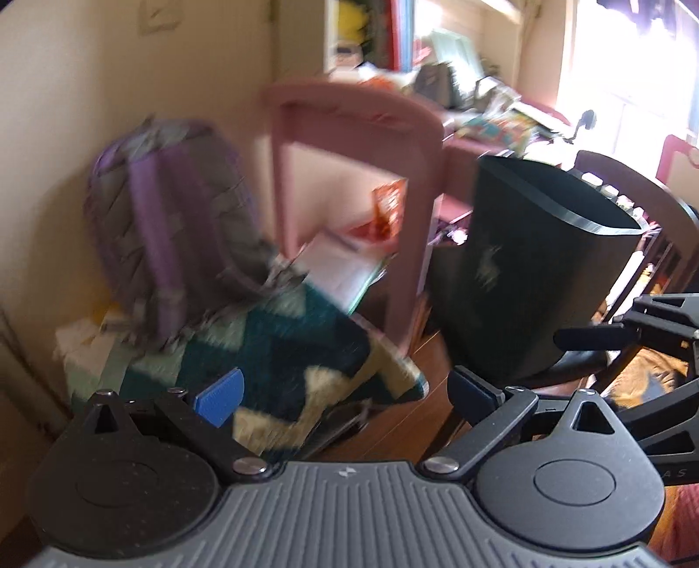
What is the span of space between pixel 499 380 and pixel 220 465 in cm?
49.1

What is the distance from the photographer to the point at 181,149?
54.6 cm

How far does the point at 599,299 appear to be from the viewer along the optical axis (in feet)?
1.180

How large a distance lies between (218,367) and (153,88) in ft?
1.957

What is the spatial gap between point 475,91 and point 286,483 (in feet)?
2.357

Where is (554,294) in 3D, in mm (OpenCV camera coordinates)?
(241, 2, 325)

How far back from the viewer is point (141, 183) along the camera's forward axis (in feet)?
1.650

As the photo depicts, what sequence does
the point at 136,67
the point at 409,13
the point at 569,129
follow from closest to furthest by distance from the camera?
1. the point at 136,67
2. the point at 409,13
3. the point at 569,129

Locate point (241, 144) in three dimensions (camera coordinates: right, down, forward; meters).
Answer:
(-0.261, -0.369, 0.729)

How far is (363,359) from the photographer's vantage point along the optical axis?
2.011ft

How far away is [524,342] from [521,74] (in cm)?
142.5

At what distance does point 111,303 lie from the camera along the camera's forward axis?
2.132 ft

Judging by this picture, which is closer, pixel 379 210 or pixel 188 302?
pixel 188 302

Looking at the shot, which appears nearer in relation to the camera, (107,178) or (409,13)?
(107,178)

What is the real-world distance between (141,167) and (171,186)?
76 mm

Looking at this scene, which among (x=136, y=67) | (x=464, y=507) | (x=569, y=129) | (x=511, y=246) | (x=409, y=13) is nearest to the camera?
(x=464, y=507)

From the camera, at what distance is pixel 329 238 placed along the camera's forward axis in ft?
3.431

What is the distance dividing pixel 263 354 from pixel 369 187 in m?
0.768

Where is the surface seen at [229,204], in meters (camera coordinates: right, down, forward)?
(-0.239, -0.179, 0.621)

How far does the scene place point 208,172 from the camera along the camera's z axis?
58.4 cm

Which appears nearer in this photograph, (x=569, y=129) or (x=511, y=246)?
(x=511, y=246)

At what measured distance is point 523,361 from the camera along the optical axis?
16.56 inches

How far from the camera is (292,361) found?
579 millimetres
